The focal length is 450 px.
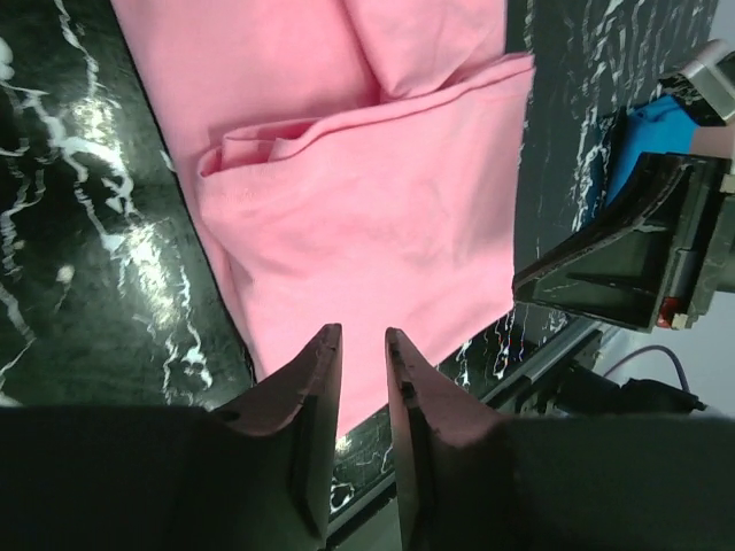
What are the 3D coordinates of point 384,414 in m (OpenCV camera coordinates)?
(0.012, 0.106, 0.351)

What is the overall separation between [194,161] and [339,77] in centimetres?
8.0

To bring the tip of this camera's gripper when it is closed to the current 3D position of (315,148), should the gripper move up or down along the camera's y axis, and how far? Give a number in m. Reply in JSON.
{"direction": "up", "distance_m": 0.078}

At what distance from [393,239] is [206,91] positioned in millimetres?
127

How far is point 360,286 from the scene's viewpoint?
257 mm

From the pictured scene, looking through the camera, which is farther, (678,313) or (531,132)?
(531,132)

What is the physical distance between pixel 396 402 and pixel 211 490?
6.7 cm

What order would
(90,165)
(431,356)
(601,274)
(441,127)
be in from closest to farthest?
(90,165), (441,127), (601,274), (431,356)

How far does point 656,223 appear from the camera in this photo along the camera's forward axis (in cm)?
24.9

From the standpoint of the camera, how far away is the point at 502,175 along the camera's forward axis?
32.0cm

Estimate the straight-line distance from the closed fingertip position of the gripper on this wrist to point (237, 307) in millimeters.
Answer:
96

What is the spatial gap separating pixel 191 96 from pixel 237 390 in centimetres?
15.2

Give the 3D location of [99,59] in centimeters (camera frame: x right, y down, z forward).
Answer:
(-9.6, -7.8, 15.7)

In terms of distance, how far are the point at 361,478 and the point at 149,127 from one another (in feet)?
0.978

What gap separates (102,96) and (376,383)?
231 mm

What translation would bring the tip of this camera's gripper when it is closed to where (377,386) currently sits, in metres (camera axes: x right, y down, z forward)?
(0.008, 0.056, 0.167)

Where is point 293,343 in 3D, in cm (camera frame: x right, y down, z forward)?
(-4.0, 3.4, 23.7)

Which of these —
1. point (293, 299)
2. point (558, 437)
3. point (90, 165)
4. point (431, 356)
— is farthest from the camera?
point (431, 356)

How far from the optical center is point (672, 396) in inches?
18.82

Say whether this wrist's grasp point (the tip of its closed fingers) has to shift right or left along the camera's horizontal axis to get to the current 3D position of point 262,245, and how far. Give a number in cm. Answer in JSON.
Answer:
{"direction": "left", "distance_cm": 4.6}

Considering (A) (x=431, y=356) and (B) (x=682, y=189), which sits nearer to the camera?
(B) (x=682, y=189)

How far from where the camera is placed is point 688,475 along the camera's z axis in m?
0.031

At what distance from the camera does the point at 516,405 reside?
1.667 ft

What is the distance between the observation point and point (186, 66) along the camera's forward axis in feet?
0.555

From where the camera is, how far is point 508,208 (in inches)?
13.35

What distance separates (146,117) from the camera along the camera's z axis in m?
0.173

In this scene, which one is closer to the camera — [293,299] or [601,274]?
[293,299]
